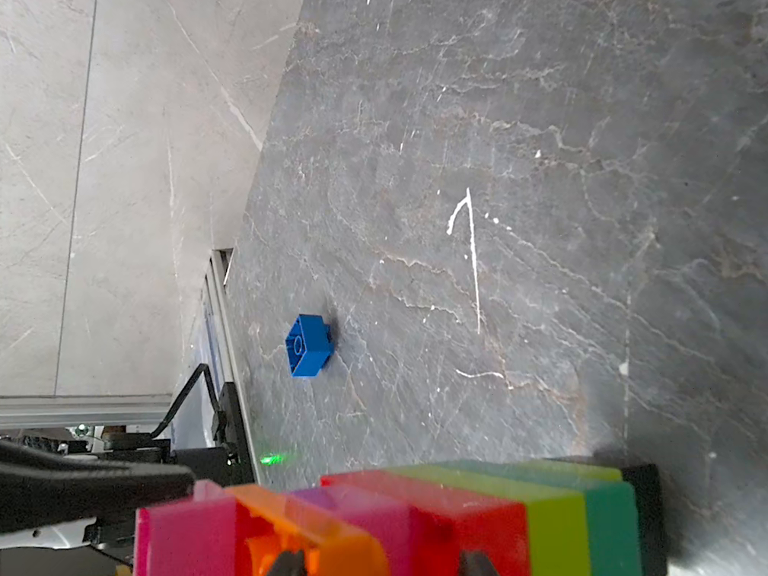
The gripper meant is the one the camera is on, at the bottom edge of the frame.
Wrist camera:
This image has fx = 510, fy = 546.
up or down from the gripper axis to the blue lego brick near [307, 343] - down
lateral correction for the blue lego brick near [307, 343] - left
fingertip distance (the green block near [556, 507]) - 5.1 cm
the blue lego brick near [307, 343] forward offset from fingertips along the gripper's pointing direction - 24.5 cm
